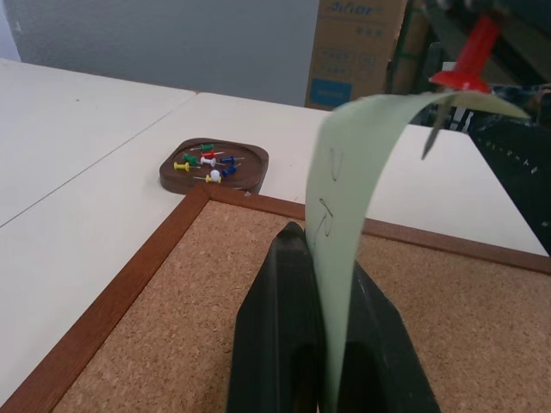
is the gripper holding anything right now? yes, it's got a pale green piece of paper between its dark fingers.
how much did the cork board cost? can't tell from a photo
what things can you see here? a wood-framed cork board, a strip of pale paper, a small tray of colorful push pins, a red push pin and a cardboard box on a white table.
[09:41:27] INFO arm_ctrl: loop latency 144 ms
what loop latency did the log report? 144 ms
Which of the dark brown tray at (254,163) or pixel (521,397) is the shorter distance from the camera? pixel (521,397)
